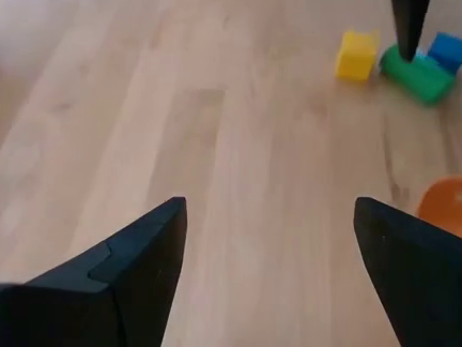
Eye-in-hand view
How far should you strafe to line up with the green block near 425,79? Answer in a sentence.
In the left-right direction, the green block near 425,79 is displaced from the claw by 14.9cm to the right.
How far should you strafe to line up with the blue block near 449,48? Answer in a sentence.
In the left-right direction, the blue block near 449,48 is displaced from the claw by 17.4cm to the right.
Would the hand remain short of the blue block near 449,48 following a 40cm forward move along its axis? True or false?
False.
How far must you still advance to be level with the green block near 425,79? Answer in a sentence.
The axial distance from the jaws to the green block near 425,79 is 20.2cm.
